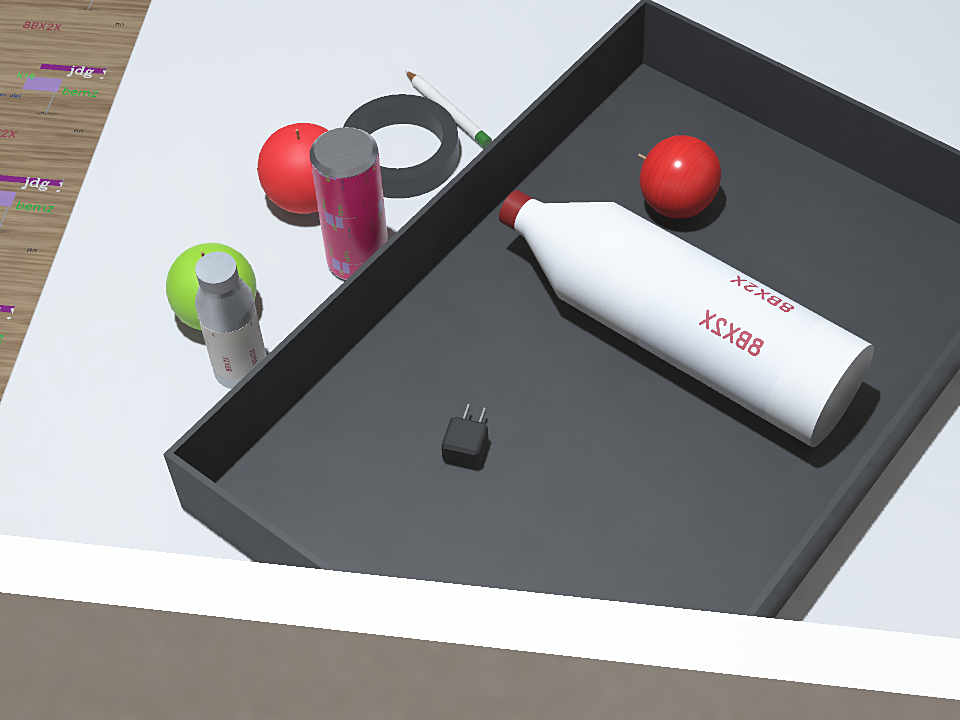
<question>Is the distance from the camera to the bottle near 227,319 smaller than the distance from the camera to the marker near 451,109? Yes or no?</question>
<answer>Yes</answer>
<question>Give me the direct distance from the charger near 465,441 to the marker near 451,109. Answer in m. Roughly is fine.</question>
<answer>Best guess: 0.4 m.</answer>
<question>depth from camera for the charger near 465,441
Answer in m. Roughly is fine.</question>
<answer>Maybe 1.2 m.</answer>
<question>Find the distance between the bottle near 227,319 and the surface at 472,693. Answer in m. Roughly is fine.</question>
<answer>Just about 0.7 m.</answer>
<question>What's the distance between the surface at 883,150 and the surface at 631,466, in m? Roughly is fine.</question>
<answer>Just about 0.4 m.</answer>
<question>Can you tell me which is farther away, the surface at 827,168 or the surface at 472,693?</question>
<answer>The surface at 827,168 is more distant.</answer>
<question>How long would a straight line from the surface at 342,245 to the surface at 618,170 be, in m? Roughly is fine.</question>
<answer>Straight line: 0.3 m.</answer>
